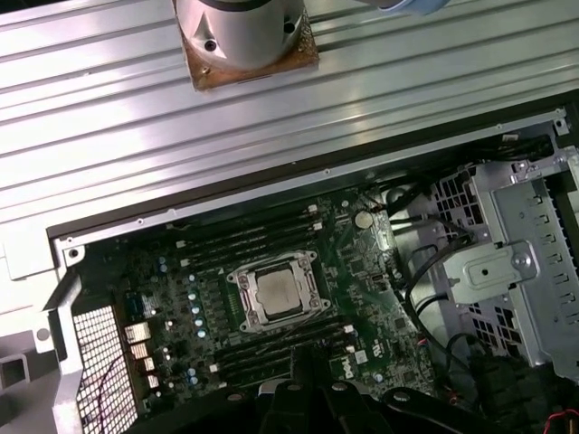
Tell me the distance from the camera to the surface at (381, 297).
About 40.6 centimetres.

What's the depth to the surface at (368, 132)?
About 44.9 centimetres.

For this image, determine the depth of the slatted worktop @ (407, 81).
About 45.8 centimetres.

